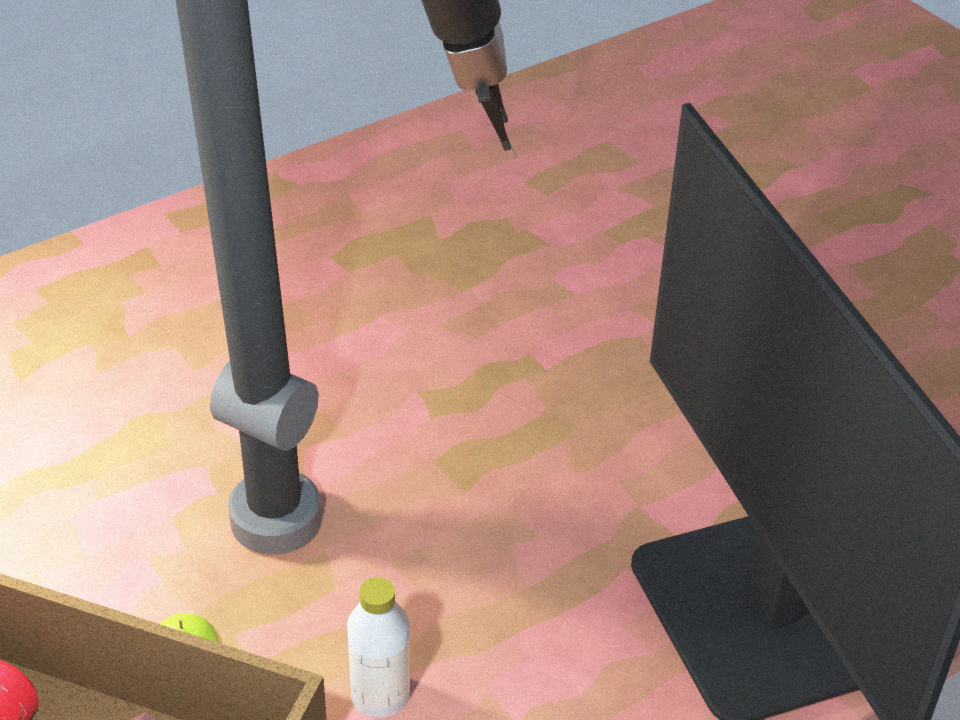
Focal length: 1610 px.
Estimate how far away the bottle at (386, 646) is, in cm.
139.2
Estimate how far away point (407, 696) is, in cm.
144.9
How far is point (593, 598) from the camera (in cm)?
154.8
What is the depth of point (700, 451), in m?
1.697
